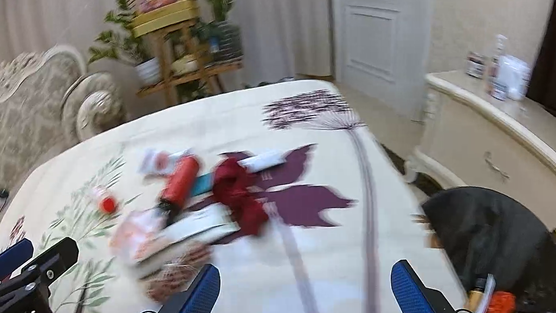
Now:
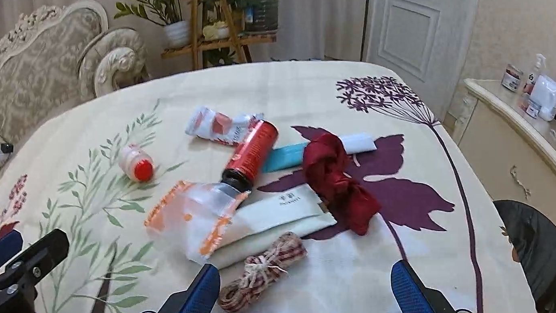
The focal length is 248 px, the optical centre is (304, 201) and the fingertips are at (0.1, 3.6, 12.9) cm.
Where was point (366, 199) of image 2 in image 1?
[255, 208]
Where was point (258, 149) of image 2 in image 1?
[184, 178]
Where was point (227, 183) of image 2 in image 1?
[160, 207]
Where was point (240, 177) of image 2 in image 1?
[169, 202]
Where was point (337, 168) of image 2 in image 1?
[237, 185]
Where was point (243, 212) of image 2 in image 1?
[170, 228]
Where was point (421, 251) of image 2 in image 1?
[311, 246]
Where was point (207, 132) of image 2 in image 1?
[152, 169]
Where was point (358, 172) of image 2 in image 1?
[265, 184]
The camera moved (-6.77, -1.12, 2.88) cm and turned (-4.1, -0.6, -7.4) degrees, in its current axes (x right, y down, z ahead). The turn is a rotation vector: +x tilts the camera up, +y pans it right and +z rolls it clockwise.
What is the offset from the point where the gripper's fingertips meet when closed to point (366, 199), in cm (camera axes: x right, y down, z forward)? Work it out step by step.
Match in image 1: (255, 208)
Lens distortion: small
Without the rotation = (255, 208) rotated by (4.1, 0.6, 7.4) degrees = (258, 184)
Shift in x = 258 - 366 = -108 px
Pixels from centre = 258 - 304 = -46 px
Depth = (focal length * move right - pixels from centre * move ahead) / shift = (248 * (-6.77) - (-46) * 2.88) / (-108) = (-1678.96 - (-132.48)) / (-108) = -1546.48 / (-108) = 14.3 cm
Right of the camera = (x - centre x) * depth / focal length = (366 - 304) * 14.3 / 248 = 3.6 cm
Down from the camera = (y - centre y) * depth / focal length = (199 - 201) * 14.3 / 248 = -0.1 cm
From the fingertips = (right, down, depth) - fingertips = (3.6, -0.1, 14.3) - (0.1, 3.6, 12.9) = (3.5, -3.7, 1.4) cm
If I closed now, would that point be between the fingertips? no
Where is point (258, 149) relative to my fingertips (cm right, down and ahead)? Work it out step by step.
Match in image 1: (184, 178)
Lens distortion: too large to triangulate
Depth: about 16.7 cm
Right of the camera = (x - centre x) * depth / focal length = (258 - 304) * 16.7 / 248 = -3.1 cm
Down from the camera = (y - centre y) * depth / focal length = (149 - 201) * 16.7 / 248 = -3.5 cm
From the fingertips = (right, down, depth) - fingertips = (-3.1, -3.5, 16.7) - (0.1, 3.6, 12.9) = (-3.2, -7.1, 3.8) cm
If I closed now, would that point be between the fingertips? no
